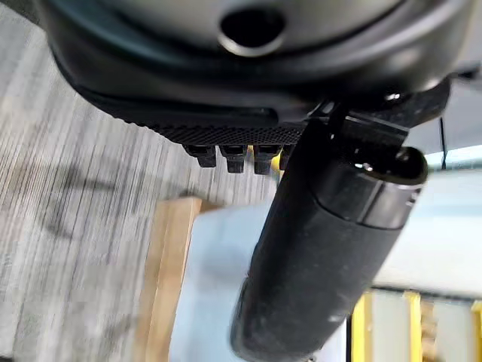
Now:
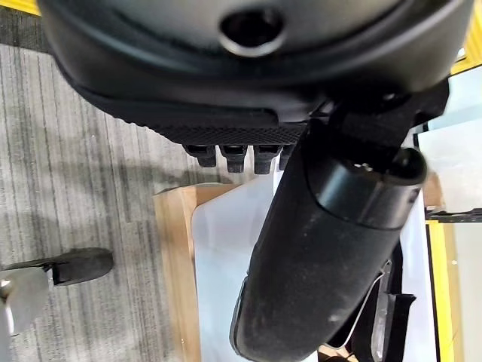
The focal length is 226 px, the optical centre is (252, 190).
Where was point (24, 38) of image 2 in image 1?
hidden
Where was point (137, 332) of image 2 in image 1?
[106, 309]
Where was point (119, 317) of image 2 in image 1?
[97, 290]
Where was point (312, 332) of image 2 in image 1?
on the gripper
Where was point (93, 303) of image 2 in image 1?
[83, 270]
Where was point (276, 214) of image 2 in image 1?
on the gripper
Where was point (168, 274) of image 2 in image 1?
[146, 265]
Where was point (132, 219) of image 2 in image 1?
[136, 211]
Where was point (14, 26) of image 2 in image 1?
hidden
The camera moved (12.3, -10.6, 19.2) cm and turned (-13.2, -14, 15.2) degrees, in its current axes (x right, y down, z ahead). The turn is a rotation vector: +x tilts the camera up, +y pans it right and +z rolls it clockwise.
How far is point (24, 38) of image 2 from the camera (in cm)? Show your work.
In image 1: hidden, so can't triangulate
Depth ~ 46.4 cm
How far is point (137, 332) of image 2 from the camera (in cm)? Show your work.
In image 1: (106, 309)
Lens distortion: small
Without the rotation = (106, 309) rotated by (13.2, 14, -15.2) degrees = (206, 262)
Shift in y = 262 - 332 = -70 px
Pixels from centre = 262 - 190 = 72 px
Depth = (focal length * move down - pixels from centre * move ahead) / shift = (226 * (-10.6) - 72 * 19.2) / (-70) = (-2395.6 - 1382.4) / (-70) = -3778 / (-70) = 54.0 cm
